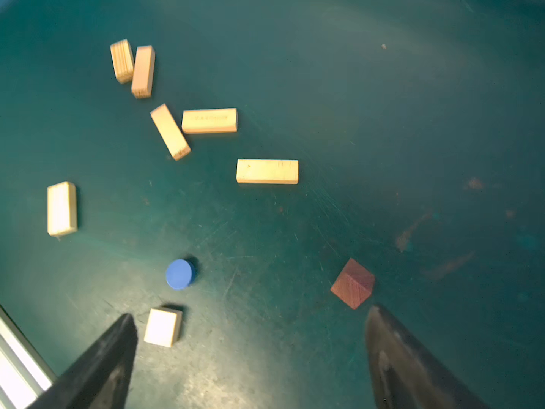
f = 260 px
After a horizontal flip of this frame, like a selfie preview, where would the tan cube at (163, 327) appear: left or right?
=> right
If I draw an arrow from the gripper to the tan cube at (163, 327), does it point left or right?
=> left
